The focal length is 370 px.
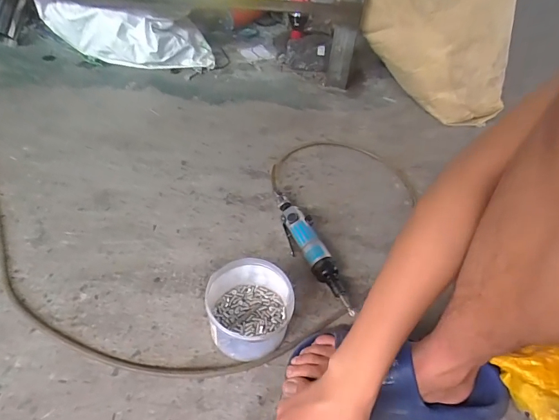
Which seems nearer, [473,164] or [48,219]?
[473,164]

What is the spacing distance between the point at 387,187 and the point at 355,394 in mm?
507

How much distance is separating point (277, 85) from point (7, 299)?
796mm

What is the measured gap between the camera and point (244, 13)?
1.188 meters

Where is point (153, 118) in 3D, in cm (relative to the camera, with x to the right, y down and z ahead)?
(-29.6, -21.6, 87.4)

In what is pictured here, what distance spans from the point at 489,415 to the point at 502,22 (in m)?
0.823

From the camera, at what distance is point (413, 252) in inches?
14.40

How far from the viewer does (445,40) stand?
0.855 m

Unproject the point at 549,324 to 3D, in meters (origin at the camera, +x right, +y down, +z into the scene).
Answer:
(0.191, 0.081, 0.263)

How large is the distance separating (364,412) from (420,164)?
0.610 m

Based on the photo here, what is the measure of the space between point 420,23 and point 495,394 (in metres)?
0.779

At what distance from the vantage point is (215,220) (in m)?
0.681

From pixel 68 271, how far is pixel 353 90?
2.714ft

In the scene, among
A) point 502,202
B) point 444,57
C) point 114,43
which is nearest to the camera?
point 502,202

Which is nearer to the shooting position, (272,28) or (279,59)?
(279,59)

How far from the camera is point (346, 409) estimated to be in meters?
0.353

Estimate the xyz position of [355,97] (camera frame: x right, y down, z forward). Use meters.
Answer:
(0.208, -0.309, 1.023)

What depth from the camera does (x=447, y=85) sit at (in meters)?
0.895

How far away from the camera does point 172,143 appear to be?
81.7cm

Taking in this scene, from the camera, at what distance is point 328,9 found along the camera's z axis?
869 millimetres

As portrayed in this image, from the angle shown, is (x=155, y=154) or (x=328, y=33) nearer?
(x=155, y=154)

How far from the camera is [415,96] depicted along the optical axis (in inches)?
38.50

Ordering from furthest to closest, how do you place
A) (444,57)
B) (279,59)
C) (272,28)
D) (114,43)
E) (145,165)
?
(272,28), (279,59), (114,43), (444,57), (145,165)
